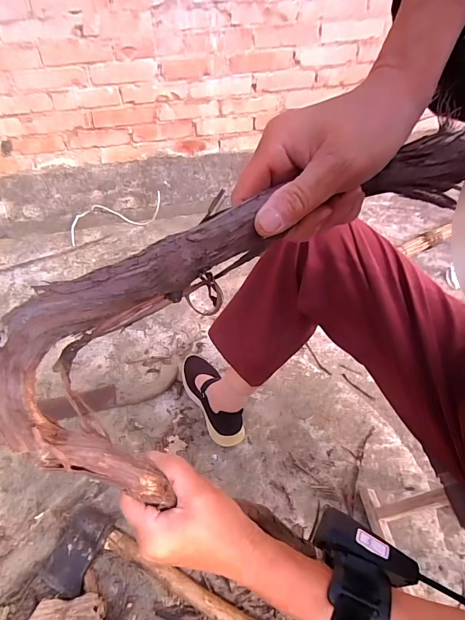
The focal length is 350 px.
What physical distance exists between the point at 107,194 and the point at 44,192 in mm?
239

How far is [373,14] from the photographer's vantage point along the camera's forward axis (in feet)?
5.104

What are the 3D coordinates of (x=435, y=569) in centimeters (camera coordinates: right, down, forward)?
(35.1, 45.6, 59.0)

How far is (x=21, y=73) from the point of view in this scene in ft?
4.010

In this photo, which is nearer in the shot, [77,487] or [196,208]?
[77,487]

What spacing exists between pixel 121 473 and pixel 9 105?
1.460 metres

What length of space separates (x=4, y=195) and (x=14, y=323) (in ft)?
4.811

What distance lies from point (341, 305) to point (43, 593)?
2.221 ft

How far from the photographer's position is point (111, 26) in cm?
122.7

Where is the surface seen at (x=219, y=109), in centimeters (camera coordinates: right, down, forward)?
(-6.5, -73.2, 149.9)

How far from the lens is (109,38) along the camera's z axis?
49.00 inches

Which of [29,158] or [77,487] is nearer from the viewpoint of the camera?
[77,487]

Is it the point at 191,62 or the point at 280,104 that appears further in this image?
the point at 280,104

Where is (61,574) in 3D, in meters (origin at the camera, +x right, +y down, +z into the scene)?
(-0.295, 0.456, 0.510)

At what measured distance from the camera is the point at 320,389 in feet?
2.884

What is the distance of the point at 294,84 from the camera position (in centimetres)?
155.9

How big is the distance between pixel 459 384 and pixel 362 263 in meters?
0.182

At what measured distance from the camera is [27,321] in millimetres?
173

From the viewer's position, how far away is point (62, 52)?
122.9 centimetres

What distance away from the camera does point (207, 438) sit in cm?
74.8

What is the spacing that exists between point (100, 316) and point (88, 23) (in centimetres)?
137.1

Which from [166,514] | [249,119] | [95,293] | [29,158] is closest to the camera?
[95,293]

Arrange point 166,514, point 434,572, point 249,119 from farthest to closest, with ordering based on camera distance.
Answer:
1. point 249,119
2. point 434,572
3. point 166,514
